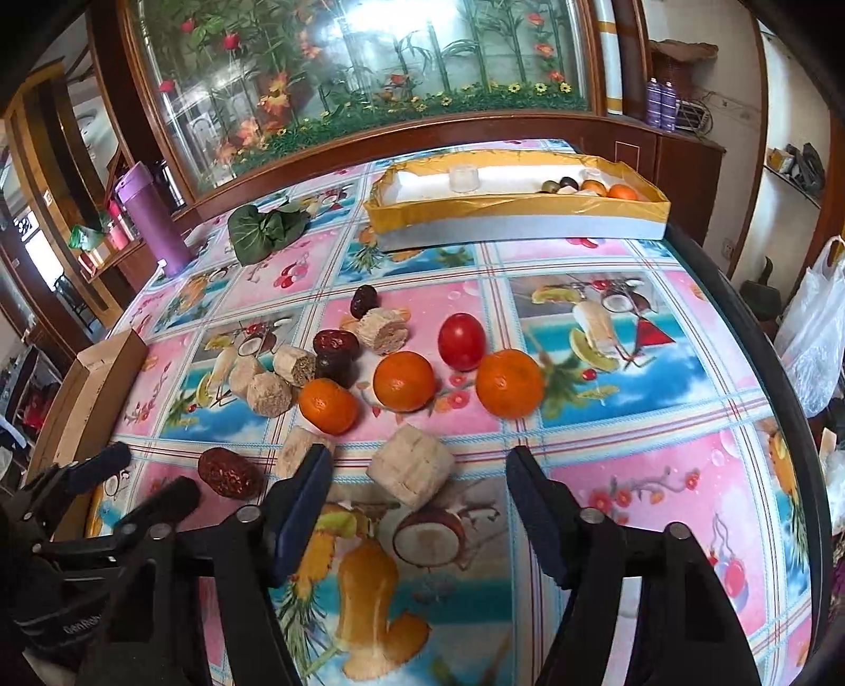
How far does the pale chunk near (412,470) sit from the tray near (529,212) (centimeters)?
about 22.7 cm
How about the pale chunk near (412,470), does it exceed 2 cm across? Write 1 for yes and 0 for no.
1
